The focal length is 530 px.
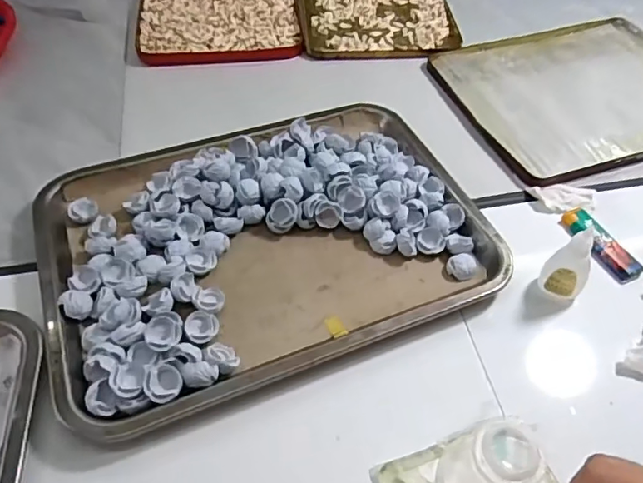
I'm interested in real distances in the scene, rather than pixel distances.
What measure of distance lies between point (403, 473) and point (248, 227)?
0.236 meters

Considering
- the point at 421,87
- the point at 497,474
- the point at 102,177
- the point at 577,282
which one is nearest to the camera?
the point at 497,474

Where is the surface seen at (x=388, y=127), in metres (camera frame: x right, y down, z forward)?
(0.069, -0.117, 0.545)

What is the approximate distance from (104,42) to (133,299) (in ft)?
1.266

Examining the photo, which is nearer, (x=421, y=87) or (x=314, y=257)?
(x=314, y=257)

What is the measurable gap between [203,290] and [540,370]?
261 mm

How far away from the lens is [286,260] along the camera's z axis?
44.8 centimetres

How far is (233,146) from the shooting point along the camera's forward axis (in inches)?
19.46

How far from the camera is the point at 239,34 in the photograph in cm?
65.6

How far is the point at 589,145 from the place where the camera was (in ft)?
1.771

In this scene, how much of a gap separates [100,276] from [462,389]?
287 millimetres

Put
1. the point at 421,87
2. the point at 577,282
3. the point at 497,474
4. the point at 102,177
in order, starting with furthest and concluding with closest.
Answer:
the point at 421,87 > the point at 102,177 > the point at 577,282 > the point at 497,474

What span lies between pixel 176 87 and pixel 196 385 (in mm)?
373

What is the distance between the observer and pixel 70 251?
448mm

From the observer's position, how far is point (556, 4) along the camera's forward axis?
2.543ft

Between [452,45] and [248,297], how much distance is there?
0.430 meters

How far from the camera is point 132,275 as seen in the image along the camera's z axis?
41.8 centimetres

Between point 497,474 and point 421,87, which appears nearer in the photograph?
point 497,474

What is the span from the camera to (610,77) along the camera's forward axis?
2.024ft

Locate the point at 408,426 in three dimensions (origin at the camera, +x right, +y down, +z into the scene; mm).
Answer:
(64, 135, 385)

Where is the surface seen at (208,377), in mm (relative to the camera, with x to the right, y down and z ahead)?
(-74, 90, 356)

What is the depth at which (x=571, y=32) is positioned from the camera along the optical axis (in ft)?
2.192

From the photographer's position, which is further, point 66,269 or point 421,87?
point 421,87
